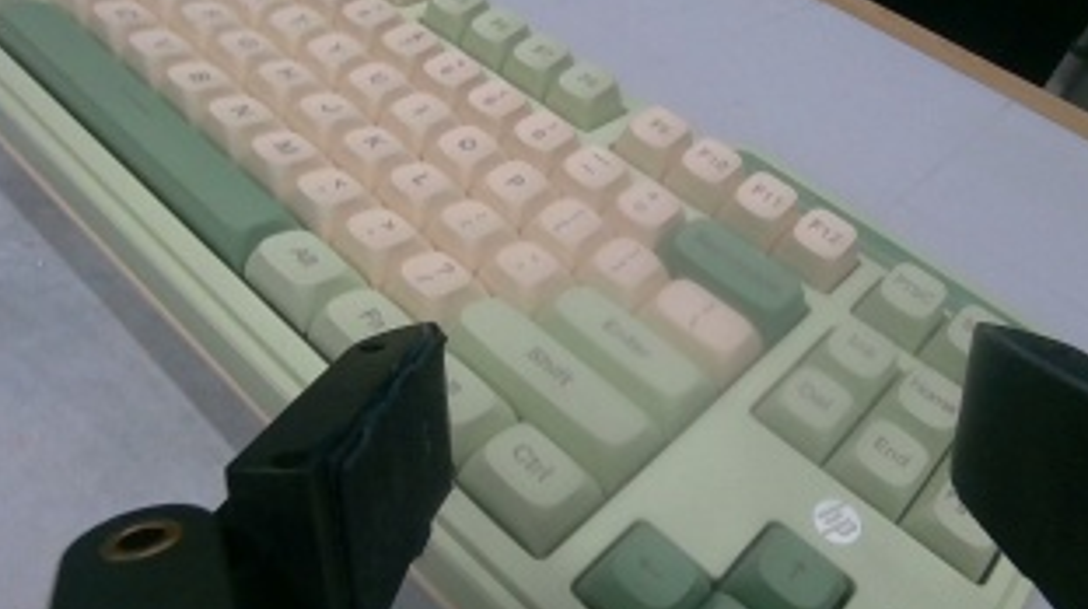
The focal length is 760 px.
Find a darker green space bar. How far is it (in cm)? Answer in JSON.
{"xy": [225, 204], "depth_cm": 17.0}
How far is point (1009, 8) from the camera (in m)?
1.492
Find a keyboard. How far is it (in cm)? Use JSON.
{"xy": [351, 162], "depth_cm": 19.2}
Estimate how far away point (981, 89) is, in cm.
38.9
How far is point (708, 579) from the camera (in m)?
0.137
